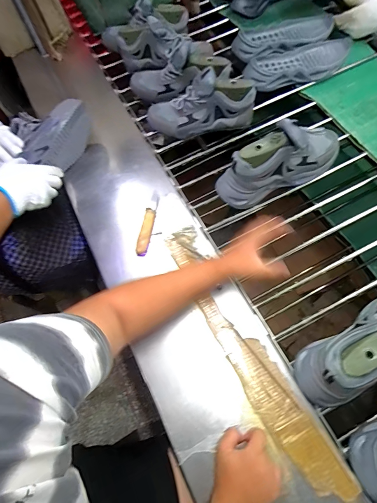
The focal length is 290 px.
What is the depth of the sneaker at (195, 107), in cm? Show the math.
Edge pixels: (146, 114), (256, 93)
Physical size parallel to the image plane ≈ 30.3 cm
Size in pixels = √((256 - 146)² + (114 - 93)²) = 112 px
Distance = focal length × physical size / size in pixels = 290 × 30.3 / 112 = 78.5 cm
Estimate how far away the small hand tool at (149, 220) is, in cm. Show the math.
Edge pixels: (156, 192), (139, 256)
Physical size parallel to the image plane ≈ 15.0 cm
Size in pixels = √((156 - 139)² + (256 - 192)²) = 66 px
Distance = focal length × physical size / size in pixels = 290 × 15.0 / 66 = 65.9 cm
